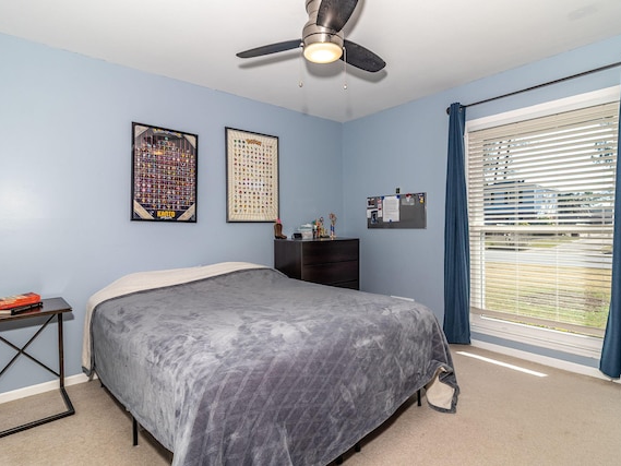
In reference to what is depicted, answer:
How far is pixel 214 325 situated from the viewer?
1834 mm

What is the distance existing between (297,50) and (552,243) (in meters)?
2.68

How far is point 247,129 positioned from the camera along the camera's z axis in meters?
3.76

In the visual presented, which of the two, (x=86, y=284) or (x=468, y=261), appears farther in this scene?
(x=468, y=261)

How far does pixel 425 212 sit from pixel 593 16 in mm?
2015

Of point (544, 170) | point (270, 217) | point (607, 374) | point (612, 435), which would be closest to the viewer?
point (612, 435)

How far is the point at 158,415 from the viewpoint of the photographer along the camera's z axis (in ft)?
4.90

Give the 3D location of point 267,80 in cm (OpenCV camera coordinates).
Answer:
(-40, -144, 332)

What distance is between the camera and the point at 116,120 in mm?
2937

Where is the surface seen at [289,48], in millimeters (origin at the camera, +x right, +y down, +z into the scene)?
(-119, -1064, 2026)

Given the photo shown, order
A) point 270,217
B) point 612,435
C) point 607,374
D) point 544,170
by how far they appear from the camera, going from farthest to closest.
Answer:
point 270,217
point 544,170
point 607,374
point 612,435

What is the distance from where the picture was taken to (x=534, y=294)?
3094mm

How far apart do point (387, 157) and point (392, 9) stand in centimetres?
203

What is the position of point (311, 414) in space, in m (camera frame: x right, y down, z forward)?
(0.01, 0.79, 1.52)

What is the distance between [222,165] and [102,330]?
188 centimetres

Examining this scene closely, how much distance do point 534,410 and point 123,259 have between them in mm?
3220

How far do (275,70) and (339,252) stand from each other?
1982 mm

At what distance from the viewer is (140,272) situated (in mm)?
3039

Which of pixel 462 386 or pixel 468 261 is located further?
pixel 468 261

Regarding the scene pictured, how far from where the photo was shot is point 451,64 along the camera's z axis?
3045 mm

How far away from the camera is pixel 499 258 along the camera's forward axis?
3.34m

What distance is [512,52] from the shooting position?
284cm

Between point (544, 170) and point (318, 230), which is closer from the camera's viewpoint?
point (544, 170)
